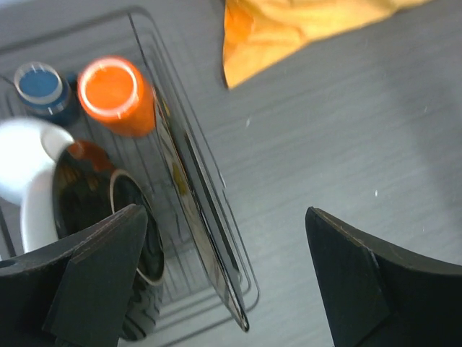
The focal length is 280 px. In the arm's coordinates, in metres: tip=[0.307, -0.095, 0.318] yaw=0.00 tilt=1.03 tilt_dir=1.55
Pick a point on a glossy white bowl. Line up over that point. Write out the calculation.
Glossy white bowl: pixel (32, 144)
Going straight down, the gripper lands at: (220, 216)
Error right in the image ≈ -0.222 m
Error up in the image ≈ 0.082 m
Image right, in the arm's axes = (cos(yaw), sin(yaw)) = (cos(0.00), sin(0.00)) = (1.000, 0.000)
Image up, in the arm's axes = (-sin(yaw), cos(yaw)) = (0.000, 1.000)
Move = error right · image right + error up · image up = -0.222 · (1.000, 0.000) + 0.082 · (0.000, 1.000) = (-0.222, 0.082) m
Goal = tip + move = (0.307, -0.095) + (-0.222, 0.082) = (0.085, -0.013) m
Length of the move = √((-0.222)² + 0.082²) = 0.237 m
Lined up before moving (within 0.02 m)? 0.237 ≥ 0.02, so no
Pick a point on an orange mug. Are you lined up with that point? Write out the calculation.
Orange mug: pixel (116, 95)
Going straight down, the gripper lands at: (220, 216)
Error right in the image ≈ -0.130 m
Error up in the image ≈ 0.146 m
Image right, in the arm's axes = (cos(yaw), sin(yaw)) = (cos(0.00), sin(0.00)) = (1.000, 0.000)
Image up, in the arm's axes = (-sin(yaw), cos(yaw)) = (0.000, 1.000)
Move = error right · image right + error up · image up = -0.130 · (1.000, 0.000) + 0.146 · (0.000, 1.000) = (-0.130, 0.146) m
Goal = tip + move = (0.307, -0.095) + (-0.130, 0.146) = (0.177, 0.051) m
Length of the move = √((-0.130)² + 0.146²) = 0.195 m
Lined up (within 0.02 m)? 0.195 ≥ 0.02, so no
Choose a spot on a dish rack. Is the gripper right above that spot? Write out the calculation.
Dish rack: pixel (193, 309)
Going straight down, the gripper lands at: (220, 216)
Error right in the image ≈ -0.041 m
Error up in the image ≈ -0.139 m
Image right, in the arm's axes = (cos(yaw), sin(yaw)) = (cos(0.00), sin(0.00)) = (1.000, 0.000)
Image up, in the arm's axes = (-sin(yaw), cos(yaw)) = (0.000, 1.000)
Move = error right · image right + error up · image up = -0.041 · (1.000, 0.000) + (-0.139) · (0.000, 1.000) = (-0.041, -0.139) m
Goal = tip + move = (0.307, -0.095) + (-0.041, -0.139) = (0.266, -0.234) m
Length of the move = √((-0.041)² + (-0.139)²) = 0.145 m
Lined up (within 0.02 m)? 0.145 ≥ 0.02, so no
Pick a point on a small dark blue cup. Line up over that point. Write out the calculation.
Small dark blue cup: pixel (48, 97)
Going straight down, the gripper lands at: (220, 216)
Error right in the image ≈ -0.218 m
Error up in the image ≈ 0.146 m
Image right, in the arm's axes = (cos(yaw), sin(yaw)) = (cos(0.00), sin(0.00)) = (1.000, 0.000)
Image up, in the arm's axes = (-sin(yaw), cos(yaw)) = (0.000, 1.000)
Move = error right · image right + error up · image up = -0.218 · (1.000, 0.000) + 0.146 · (0.000, 1.000) = (-0.218, 0.146) m
Goal = tip + move = (0.307, -0.095) + (-0.218, 0.146) = (0.089, 0.051) m
Length of the move = √((-0.218)² + 0.146²) = 0.262 m
Lined up before moving (within 0.02 m)? 0.262 ≥ 0.02, so no
